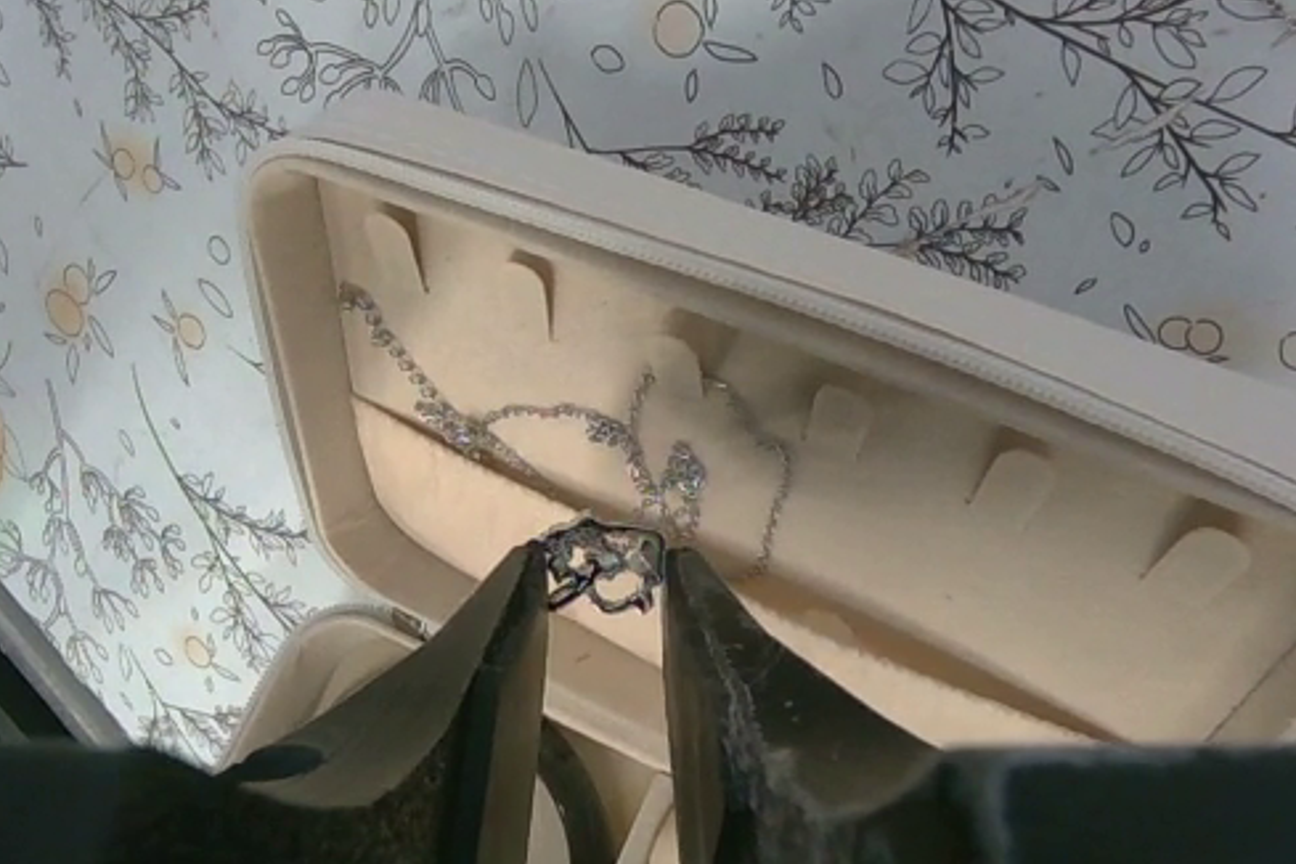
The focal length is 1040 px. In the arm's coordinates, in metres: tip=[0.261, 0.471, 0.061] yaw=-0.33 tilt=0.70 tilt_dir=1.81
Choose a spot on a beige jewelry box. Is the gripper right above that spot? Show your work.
Beige jewelry box: pixel (1058, 531)
Spot straight below the gripper: (606, 565)
Error right in the picture ≈ 0.059 m
Error up in the picture ≈ 0.011 m
Picture right, in the arm's axes = (cos(yaw), sin(yaw)) = (cos(-0.33), sin(-0.33)) = (0.946, -0.324)
Picture up, in the arm's axes = (-sin(yaw), cos(yaw)) = (0.324, 0.946)
Move = error right × picture right + error up × picture up = 0.059 × (0.946, -0.324) + 0.011 × (0.324, 0.946) = (0.059, -0.009) m
Target = tip + move = (0.261, 0.471) + (0.059, -0.009) = (0.320, 0.462) m
Length of the move = √(0.059² + (-0.009)²) = 0.060 m
Lined up (within 0.02 m)? 0.060 ≥ 0.02, so no
